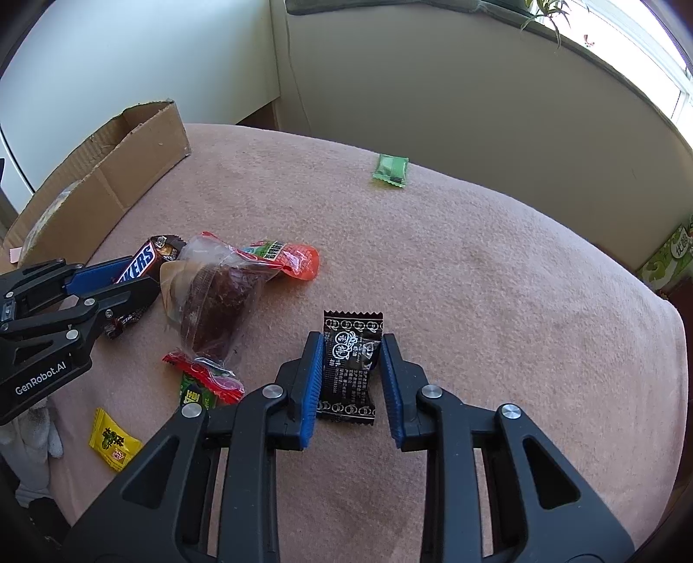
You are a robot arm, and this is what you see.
Q: so where's the green bar packet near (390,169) relative to the camera? x, y, z please, in centimeters, axes x forward, y left, z up.
A: (19.2, -3.3, 8.0)
Q: What translation vector, in centimeters, points from the camera to the black sweet wrapper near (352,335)? Axes: x forward, y left, z up.
A: (11.7, -0.2, -2.7)
